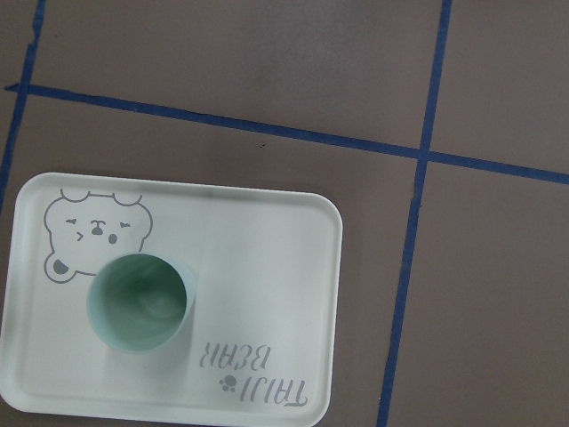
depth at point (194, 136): 0.403 meters.
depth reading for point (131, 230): 0.395 meters.
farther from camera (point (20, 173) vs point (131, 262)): Point (20, 173).
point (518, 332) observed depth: 0.400 meters.
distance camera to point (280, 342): 0.393 meters.
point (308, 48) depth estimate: 0.412 meters.
